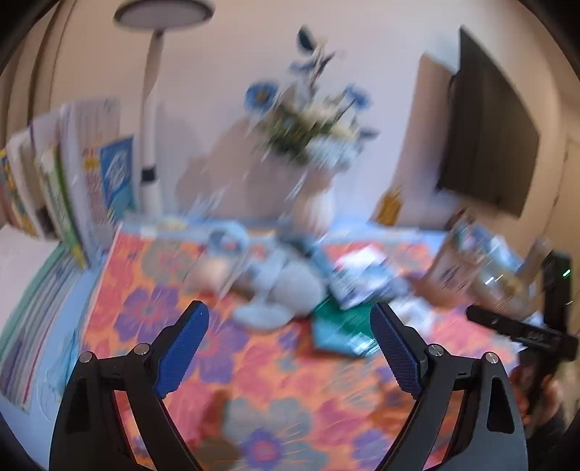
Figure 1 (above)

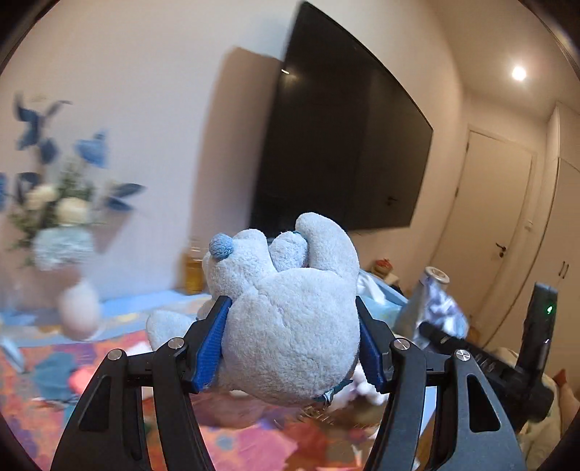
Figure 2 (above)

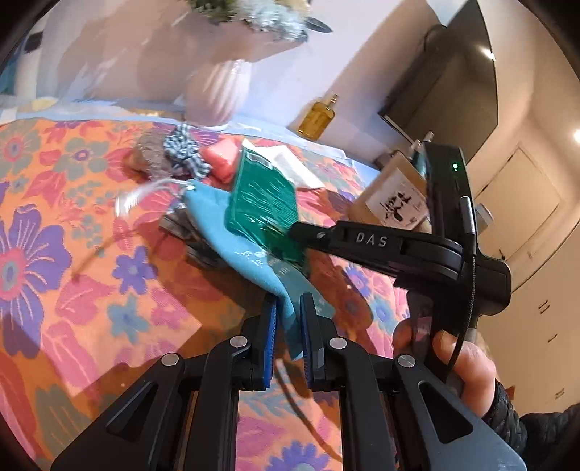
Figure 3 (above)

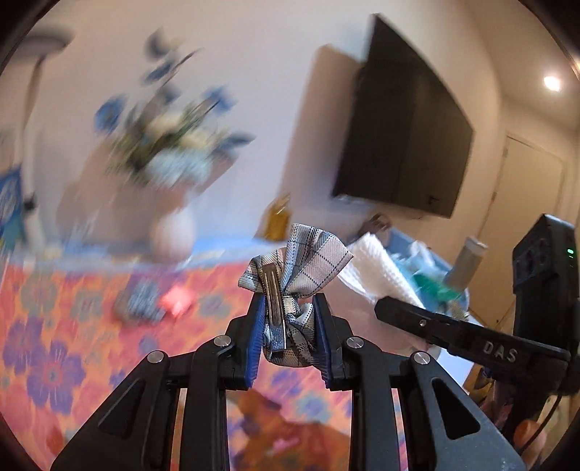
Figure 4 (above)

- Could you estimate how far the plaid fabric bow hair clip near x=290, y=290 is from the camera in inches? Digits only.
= 4.8
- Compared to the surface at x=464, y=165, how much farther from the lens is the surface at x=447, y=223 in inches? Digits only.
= 15.3
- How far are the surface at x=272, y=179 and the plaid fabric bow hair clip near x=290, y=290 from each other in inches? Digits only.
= 18.0
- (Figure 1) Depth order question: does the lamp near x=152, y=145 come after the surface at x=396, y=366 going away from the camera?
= Yes
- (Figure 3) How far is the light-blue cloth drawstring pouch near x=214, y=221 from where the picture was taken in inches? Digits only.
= 4.9
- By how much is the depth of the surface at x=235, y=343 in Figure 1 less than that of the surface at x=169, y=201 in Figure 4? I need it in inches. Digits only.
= 3.7
